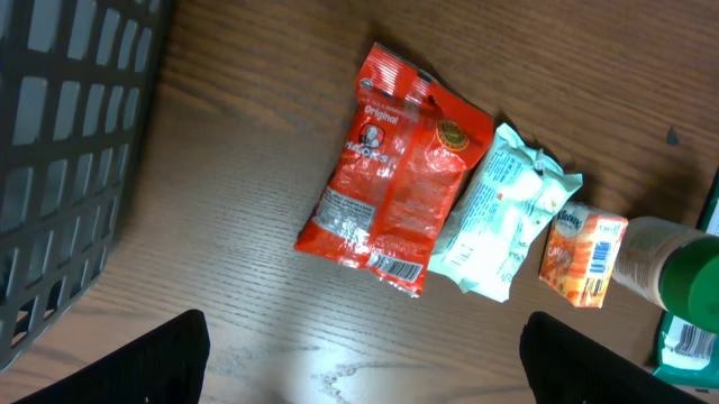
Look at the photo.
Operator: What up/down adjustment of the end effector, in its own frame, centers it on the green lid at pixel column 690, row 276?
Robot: For the arm to point straight at the green lid at pixel column 690, row 276, its up/down shift in the end effector's frame is 8.6 centimeters down.
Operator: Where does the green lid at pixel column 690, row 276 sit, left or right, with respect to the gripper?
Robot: To bring the tool in line with the green lid at pixel column 690, row 276, nudge it right.
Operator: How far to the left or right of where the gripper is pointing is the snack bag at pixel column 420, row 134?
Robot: With respect to the gripper tips, the lateral displacement of the snack bag at pixel column 420, row 134 is 4.2 centimeters right.
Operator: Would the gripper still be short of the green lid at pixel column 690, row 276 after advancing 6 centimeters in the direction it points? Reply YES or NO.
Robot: YES.
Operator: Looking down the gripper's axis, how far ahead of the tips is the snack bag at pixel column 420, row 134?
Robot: Projected onto the approach axis, the distance from the fingertips to the snack bag at pixel column 420, row 134 comes to 18.2 centimeters.
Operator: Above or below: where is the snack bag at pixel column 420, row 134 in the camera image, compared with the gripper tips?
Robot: The snack bag at pixel column 420, row 134 appears above the gripper tips in the camera image.
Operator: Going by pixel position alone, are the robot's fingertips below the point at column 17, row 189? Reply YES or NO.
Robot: YES.
